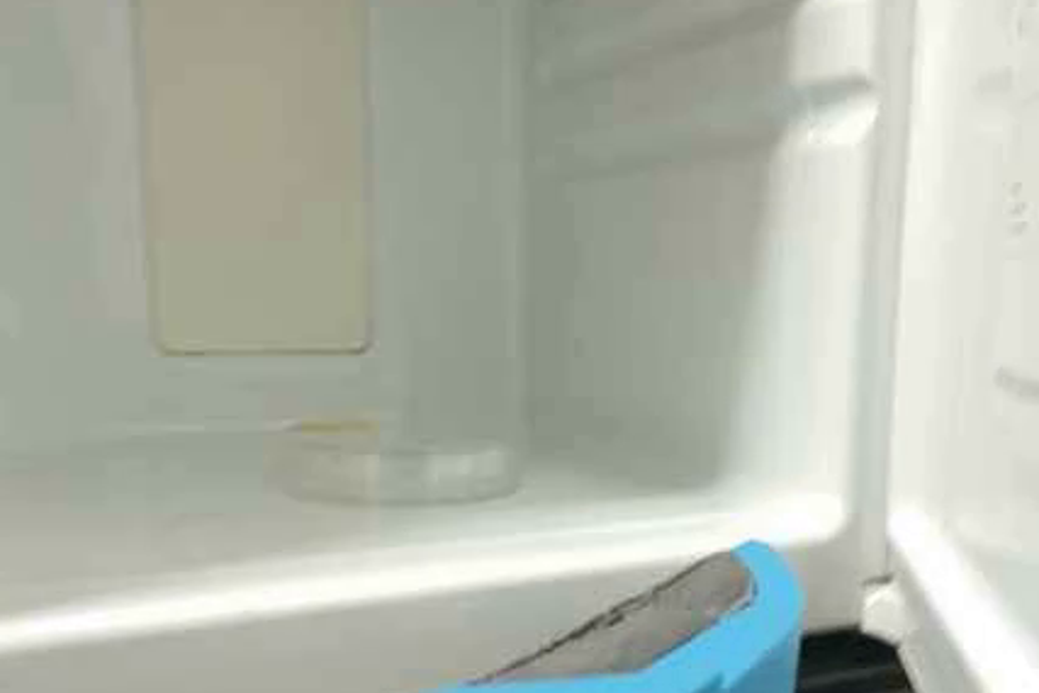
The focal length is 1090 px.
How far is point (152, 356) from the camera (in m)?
0.487
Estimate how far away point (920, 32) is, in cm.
32.3
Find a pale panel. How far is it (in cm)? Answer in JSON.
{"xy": [254, 117], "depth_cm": 49.0}
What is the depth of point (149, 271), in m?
0.483
